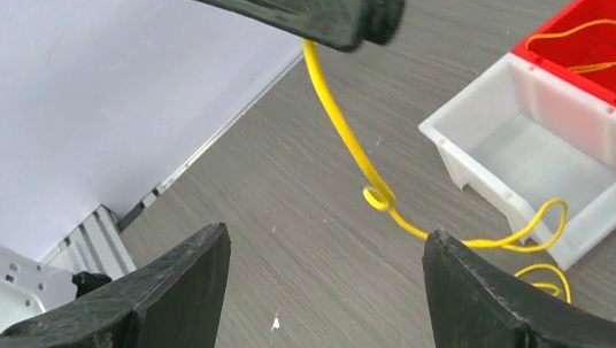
In this photo, of pixel 554,187 and pixel 345,196, the more distant one is pixel 345,196.
Pixel 161,201 sits 74.9cm from the camera.
Given pixel 478,51 and pixel 200,117, the farther one from the lens is pixel 200,117.
